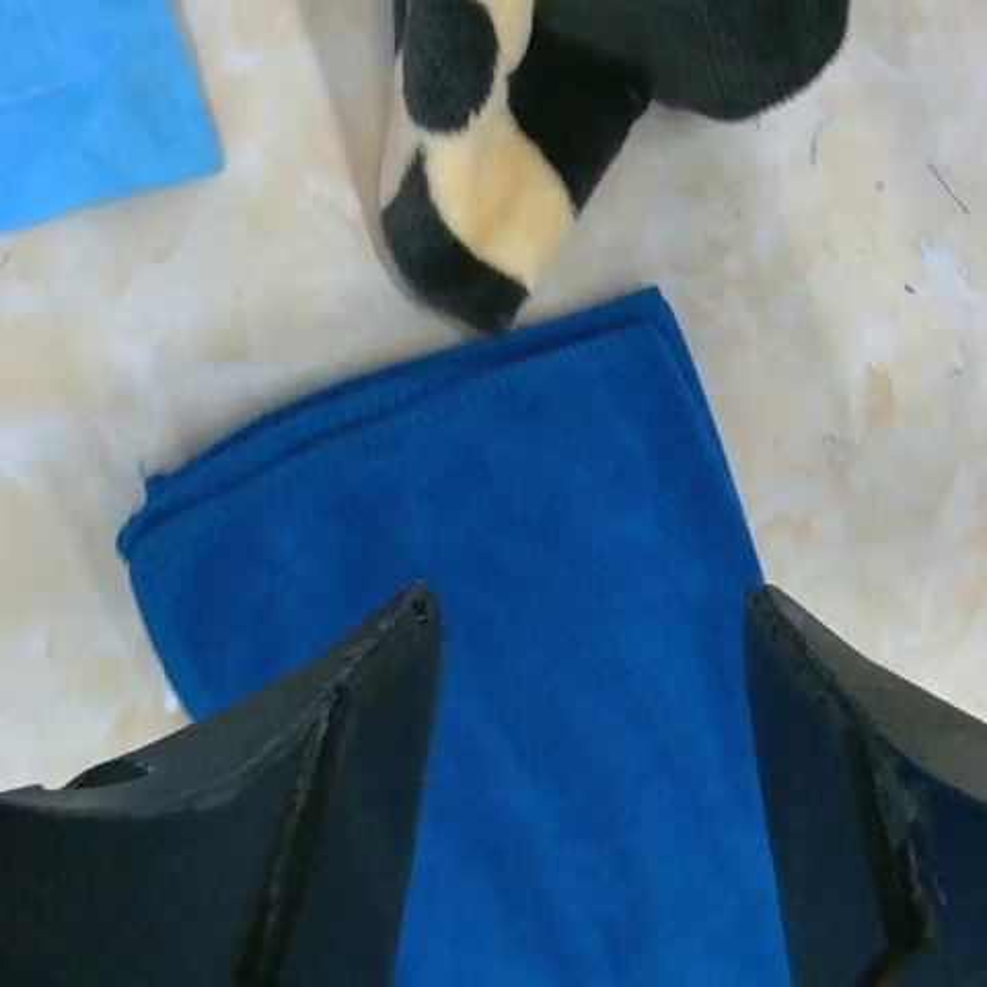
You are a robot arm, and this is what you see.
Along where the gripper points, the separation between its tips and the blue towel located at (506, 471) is 7.8 centimetres.
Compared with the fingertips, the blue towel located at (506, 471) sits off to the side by 2.3 centimetres left.
